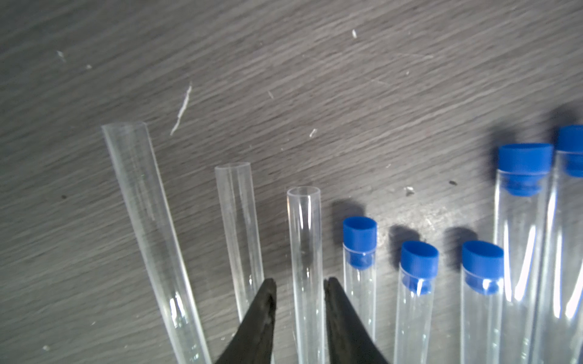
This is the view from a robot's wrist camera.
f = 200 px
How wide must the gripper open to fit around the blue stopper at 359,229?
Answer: About 1.4 cm.
